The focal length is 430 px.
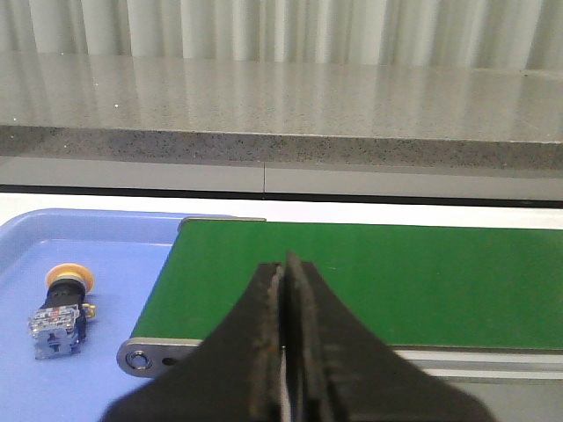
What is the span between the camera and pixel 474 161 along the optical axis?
0.55 m

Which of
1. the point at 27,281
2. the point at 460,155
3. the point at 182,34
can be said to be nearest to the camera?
the point at 27,281

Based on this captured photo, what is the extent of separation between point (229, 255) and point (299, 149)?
9.51 inches

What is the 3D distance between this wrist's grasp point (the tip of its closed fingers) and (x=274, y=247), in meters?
0.24

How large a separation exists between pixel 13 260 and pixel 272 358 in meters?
0.46

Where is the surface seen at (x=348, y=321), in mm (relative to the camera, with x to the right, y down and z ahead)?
(12, 24, 81)

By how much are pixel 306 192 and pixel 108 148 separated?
263mm

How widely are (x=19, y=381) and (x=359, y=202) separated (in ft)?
1.38

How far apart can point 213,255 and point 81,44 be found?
3.063 feet

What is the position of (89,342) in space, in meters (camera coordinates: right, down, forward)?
(-0.153, 0.118, 0.347)

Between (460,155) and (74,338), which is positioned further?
(460,155)

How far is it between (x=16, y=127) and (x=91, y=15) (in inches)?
23.64

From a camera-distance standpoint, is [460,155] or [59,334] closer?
[59,334]

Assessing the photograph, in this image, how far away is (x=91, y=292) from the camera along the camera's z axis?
40.0 centimetres

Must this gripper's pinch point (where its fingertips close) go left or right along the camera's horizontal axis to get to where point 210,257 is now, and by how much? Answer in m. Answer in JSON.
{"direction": "left", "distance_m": 0.056}

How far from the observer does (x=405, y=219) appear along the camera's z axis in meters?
0.55

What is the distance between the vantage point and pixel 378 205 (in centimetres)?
58.0

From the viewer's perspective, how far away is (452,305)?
29.5 cm

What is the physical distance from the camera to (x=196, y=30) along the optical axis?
3.320 ft

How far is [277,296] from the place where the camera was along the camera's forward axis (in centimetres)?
9.1

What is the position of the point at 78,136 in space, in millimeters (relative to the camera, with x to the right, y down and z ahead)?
(-256, -71, 550)

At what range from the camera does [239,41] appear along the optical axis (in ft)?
3.31

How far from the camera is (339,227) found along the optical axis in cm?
38.5

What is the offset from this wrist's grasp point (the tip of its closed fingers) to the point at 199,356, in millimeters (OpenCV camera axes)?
(-12, -8, -49)

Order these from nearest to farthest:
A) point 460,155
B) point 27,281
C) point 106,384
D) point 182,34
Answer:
point 106,384
point 27,281
point 460,155
point 182,34

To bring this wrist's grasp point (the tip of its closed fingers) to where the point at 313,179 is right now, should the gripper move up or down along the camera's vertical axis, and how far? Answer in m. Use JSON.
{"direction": "up", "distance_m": 0.051}

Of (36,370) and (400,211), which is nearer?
(36,370)
